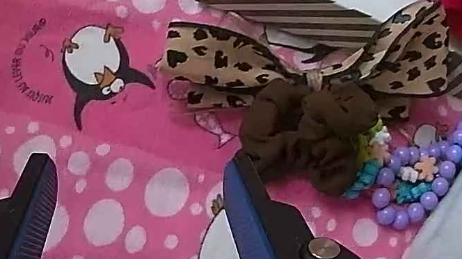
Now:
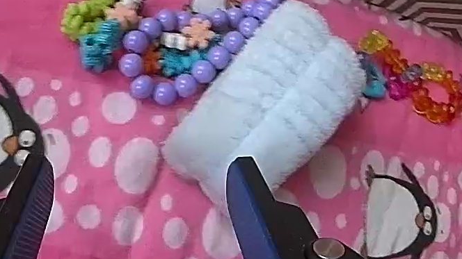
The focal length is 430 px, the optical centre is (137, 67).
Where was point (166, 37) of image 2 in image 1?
[403, 171]
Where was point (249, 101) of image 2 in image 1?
out of view
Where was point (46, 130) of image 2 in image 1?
hidden
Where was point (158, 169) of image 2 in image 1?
out of view
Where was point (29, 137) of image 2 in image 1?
out of view
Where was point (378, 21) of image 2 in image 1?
out of view
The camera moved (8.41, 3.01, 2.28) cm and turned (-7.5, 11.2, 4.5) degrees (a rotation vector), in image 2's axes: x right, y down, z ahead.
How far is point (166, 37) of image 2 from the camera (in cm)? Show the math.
Same point in image 1: (403, 171)
Lens distortion: too large to triangulate
Depth ≈ 18.2 cm
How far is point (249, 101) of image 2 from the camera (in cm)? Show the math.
Same point in image 1: out of view, so can't triangulate
Depth ≈ 14.8 cm
